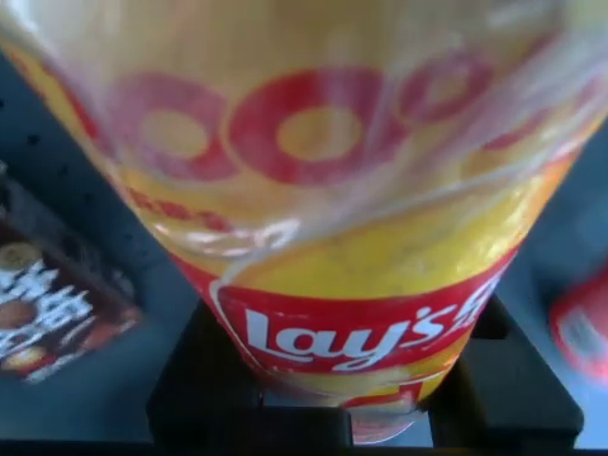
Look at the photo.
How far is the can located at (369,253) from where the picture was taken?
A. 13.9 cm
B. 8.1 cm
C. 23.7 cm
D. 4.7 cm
D

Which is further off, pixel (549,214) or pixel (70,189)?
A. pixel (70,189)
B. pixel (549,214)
B

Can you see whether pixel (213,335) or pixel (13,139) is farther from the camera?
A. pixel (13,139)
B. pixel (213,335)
A

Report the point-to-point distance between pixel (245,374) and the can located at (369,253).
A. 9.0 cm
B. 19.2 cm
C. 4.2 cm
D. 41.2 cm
C

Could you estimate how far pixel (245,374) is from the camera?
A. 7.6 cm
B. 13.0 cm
A

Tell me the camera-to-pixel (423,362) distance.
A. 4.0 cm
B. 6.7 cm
B

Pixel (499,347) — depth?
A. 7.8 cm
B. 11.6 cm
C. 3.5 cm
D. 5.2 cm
A

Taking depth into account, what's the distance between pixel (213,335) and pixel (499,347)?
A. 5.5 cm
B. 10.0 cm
A

